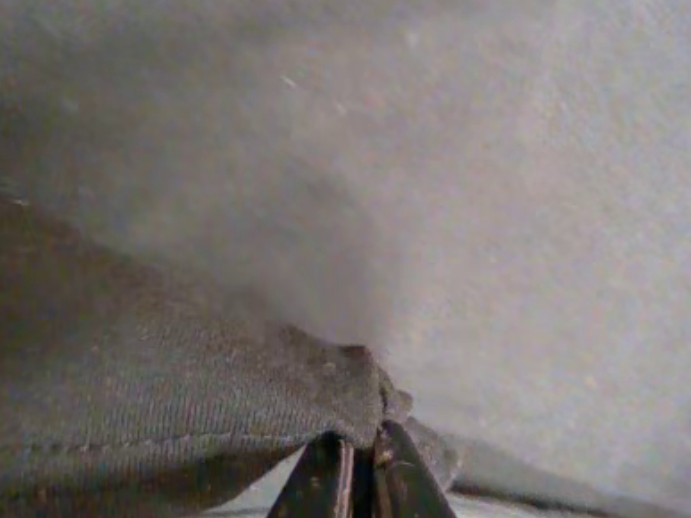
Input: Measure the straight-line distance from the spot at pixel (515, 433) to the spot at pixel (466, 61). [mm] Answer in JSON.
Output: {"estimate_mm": 128}
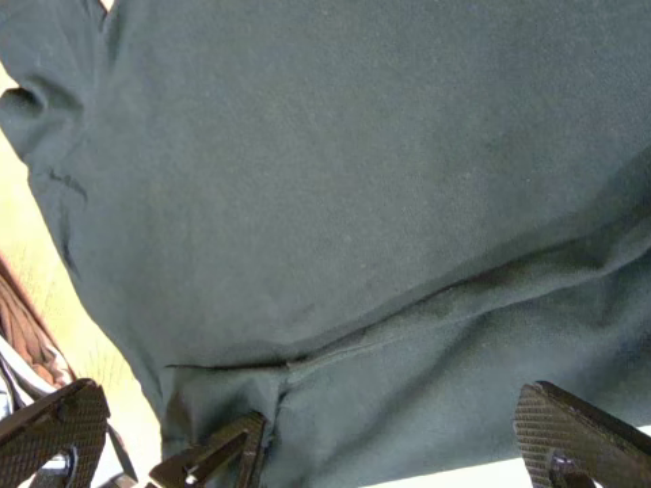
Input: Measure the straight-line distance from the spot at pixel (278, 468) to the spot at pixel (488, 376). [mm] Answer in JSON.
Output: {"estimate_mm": 211}
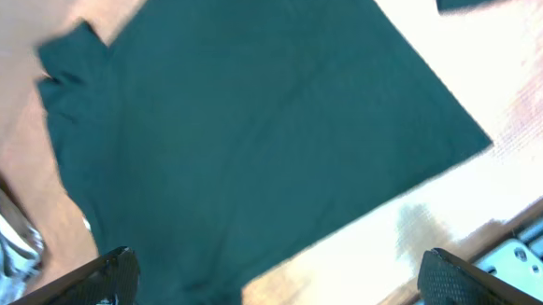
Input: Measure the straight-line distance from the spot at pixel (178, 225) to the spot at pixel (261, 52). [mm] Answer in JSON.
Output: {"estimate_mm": 306}
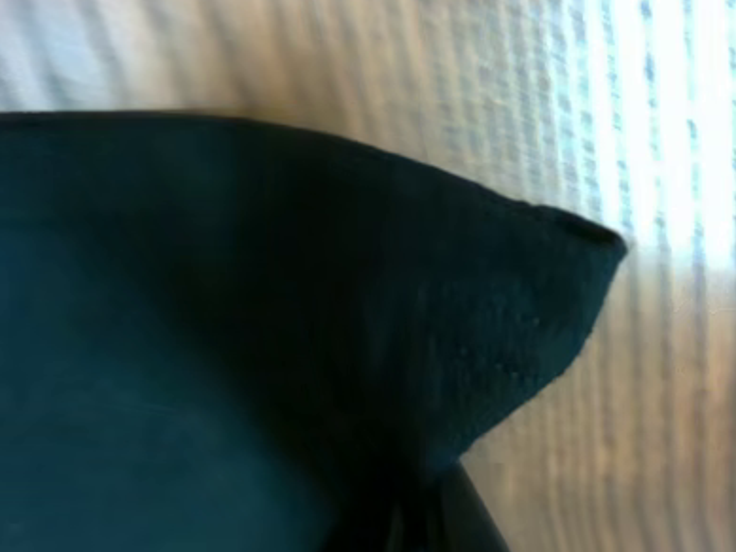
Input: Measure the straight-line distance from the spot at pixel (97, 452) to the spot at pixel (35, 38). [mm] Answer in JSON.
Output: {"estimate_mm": 88}
